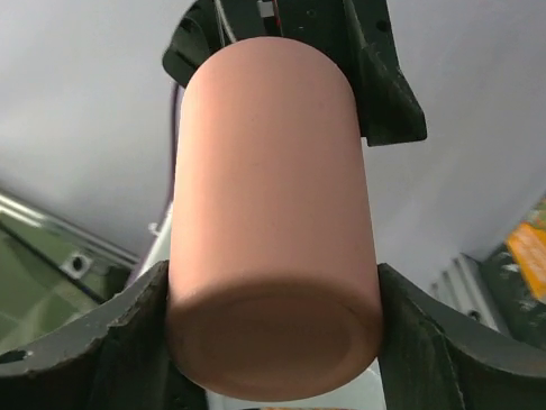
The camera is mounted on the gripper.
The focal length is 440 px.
pixel (419,352) depth estimate	9.3 centimetres.
pixel (244,292) z distance from camera	10.4 centimetres.
nearest pick (pixel (205,233), pixel (237,89))	Pixel (205,233).
